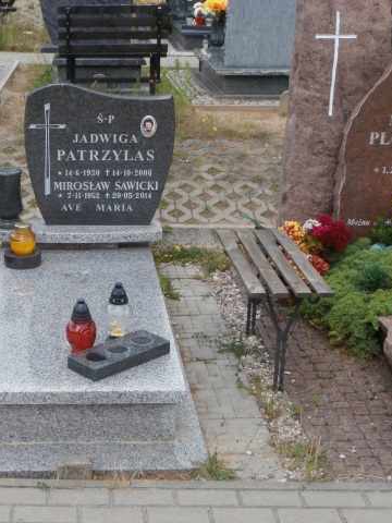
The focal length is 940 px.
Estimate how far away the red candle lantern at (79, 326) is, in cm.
338.1
